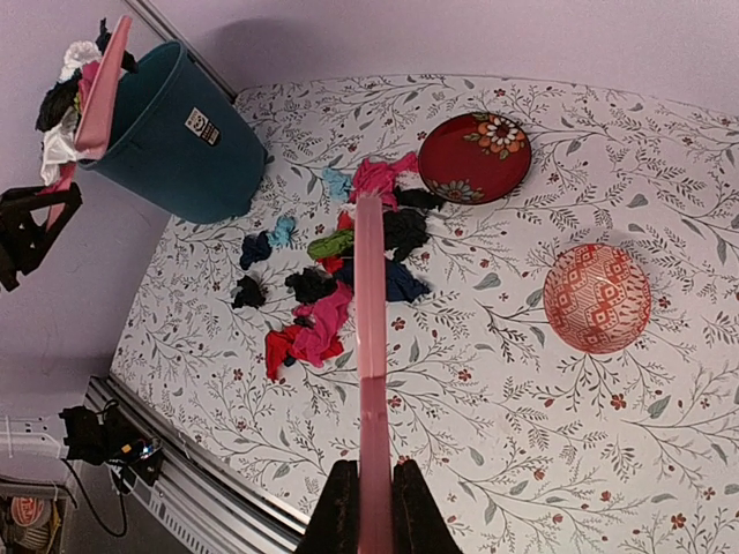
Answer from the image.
Let me check the distance from point (331, 432) to point (407, 353).
[1] 5.4 inches
[2] 21.0 inches
[3] 10.7 inches
[1]
How far off is point (537, 267) from point (629, 181)?
[1] 12.5 inches
[2] 2.2 inches
[3] 7.0 inches
[4] 4.0 inches
[3]
Using depth, how far is point (66, 46) from point (651, 478)?
[1] 198.6 inches
[2] 43.1 inches
[3] 92.5 inches
[2]
Depth to point (537, 267), please.
[1] 12.1 inches
[2] 5.8 inches
[3] 8.4 inches
[4] 17.4 inches
[4]
Say the depth of point (66, 46).
[1] 19.4 inches
[2] 28.2 inches
[3] 13.3 inches
[4] 9.2 inches
[1]
Which of point (331, 432) or point (651, 478) is the shorter distance from the camera?
[1] point (331, 432)
[2] point (651, 478)
[2]
